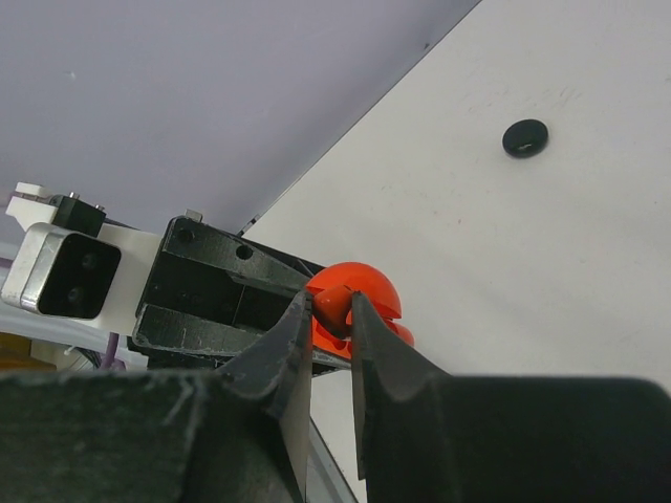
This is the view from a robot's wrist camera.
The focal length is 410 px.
Looking at the surface at (418, 292) and the surface at (186, 71), the camera sits closer to the surface at (418, 292).
The depth of the surface at (538, 260) is 400mm.
Seen from the camera, the surface at (549, 320) lies at a depth of 366mm.
From the viewpoint of this photo, the surface at (491, 26) is 626mm away.
Checking the surface at (237, 302) against the surface at (23, 47), the farther from the camera turns out to be the surface at (23, 47).
The surface at (186, 71) and the surface at (418, 292) are 463mm apart.
